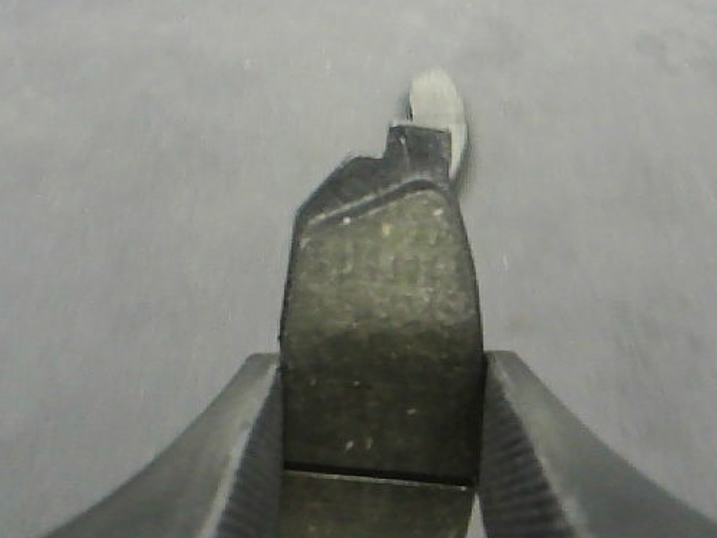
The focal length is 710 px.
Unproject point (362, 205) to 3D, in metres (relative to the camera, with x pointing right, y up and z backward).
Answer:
(0.001, 0.012, -0.131)

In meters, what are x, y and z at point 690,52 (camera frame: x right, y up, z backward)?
(0.224, 0.146, -0.470)

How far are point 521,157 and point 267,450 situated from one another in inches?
13.60

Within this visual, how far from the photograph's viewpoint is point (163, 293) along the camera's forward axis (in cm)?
38.0

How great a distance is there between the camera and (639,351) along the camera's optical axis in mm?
343

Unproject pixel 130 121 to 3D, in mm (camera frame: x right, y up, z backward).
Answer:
(-147, 95, -460)

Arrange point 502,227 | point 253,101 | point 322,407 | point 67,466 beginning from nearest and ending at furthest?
point 322,407 → point 67,466 → point 502,227 → point 253,101

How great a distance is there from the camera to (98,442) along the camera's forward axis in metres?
0.335

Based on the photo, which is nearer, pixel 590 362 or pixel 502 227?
pixel 590 362

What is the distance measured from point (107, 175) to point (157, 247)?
7.0 cm

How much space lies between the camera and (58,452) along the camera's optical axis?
33.4cm

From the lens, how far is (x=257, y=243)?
39.6 centimetres

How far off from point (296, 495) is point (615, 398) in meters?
0.242

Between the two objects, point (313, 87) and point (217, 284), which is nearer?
point (217, 284)

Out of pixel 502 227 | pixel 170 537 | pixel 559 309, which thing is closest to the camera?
pixel 170 537

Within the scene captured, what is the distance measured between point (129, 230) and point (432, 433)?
0.322m

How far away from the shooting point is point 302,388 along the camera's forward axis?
12.1 centimetres

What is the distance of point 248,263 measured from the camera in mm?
388

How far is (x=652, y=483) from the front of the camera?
0.281ft

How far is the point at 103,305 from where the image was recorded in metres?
0.378

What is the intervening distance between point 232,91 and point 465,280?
0.382 metres

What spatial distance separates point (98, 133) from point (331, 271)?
0.377m

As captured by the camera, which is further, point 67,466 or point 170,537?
point 67,466
